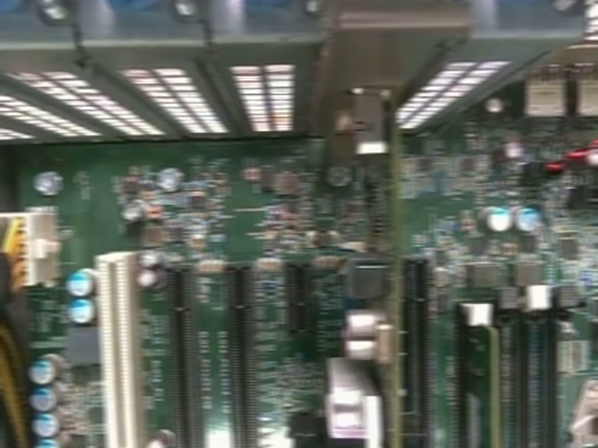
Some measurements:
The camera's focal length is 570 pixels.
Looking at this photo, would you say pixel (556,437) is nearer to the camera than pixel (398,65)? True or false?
False.
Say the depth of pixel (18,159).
Around 0.198 m.
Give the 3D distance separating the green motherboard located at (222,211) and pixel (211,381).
Around 0.060 m.
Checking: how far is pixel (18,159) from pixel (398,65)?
Around 0.147 m.
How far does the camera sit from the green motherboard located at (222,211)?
Around 0.200 m.
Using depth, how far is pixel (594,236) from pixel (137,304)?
Around 0.164 m.
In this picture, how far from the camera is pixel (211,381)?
Around 0.199 m.
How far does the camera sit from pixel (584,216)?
Around 0.201 m.
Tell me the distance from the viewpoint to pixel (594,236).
Around 0.201 m.
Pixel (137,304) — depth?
Around 0.194 m.
